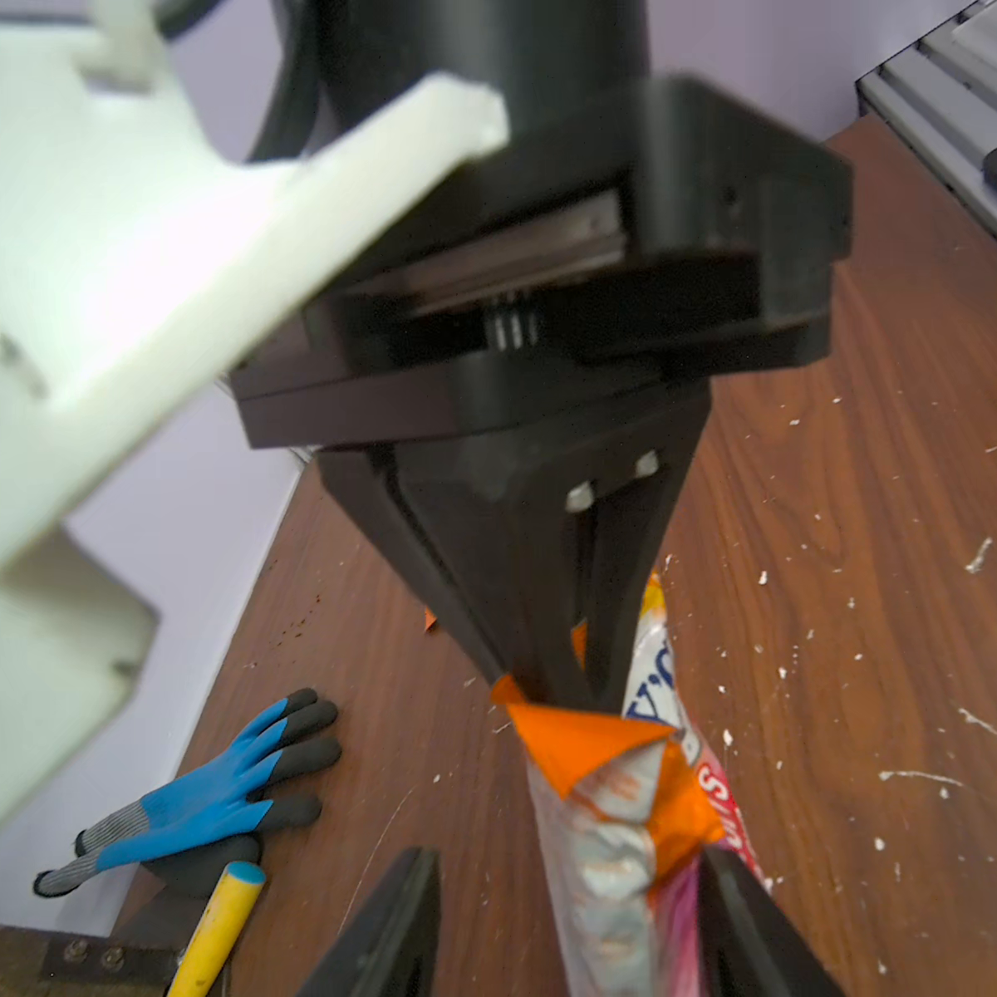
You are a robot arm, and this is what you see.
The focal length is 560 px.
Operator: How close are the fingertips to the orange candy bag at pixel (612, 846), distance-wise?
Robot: 10 mm
